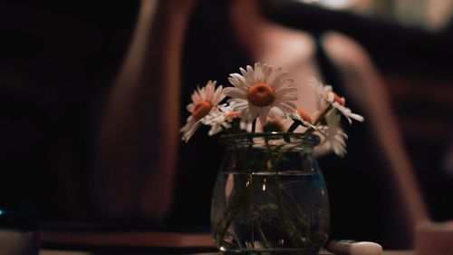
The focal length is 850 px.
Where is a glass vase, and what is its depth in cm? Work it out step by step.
Pixel: (270, 196)
Edges: (270, 132), (270, 253)
Size in pixels = 253 − 132 = 121 px
Real size ≈ 7.8 cm
Distance = focal length × real size / size in pixels = 850 × 7.8 / 121 = 54.8 cm
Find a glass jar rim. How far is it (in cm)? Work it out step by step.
Pixel: (274, 137)
Edges: (220, 137), (320, 139)
Size in pixels = √((320 − 220)² + (139 − 137)²) = 100 px
Real size ≈ 6.5 cm
Distance = focal length × real size / size in pixels = 850 × 6.5 / 100 = 55.2 cm
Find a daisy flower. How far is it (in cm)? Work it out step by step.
Pixel: (261, 93)
Edges: (224, 90), (296, 95)
Size in pixels = √((296 − 224)² + (95 − 90)²) = 72 px
Real size ≈ 4.6 cm
Distance = focal length × real size / size in pixels = 850 × 4.6 / 72 = 54.3 cm
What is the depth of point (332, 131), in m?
0.573
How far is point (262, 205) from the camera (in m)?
0.542
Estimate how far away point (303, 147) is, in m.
0.565
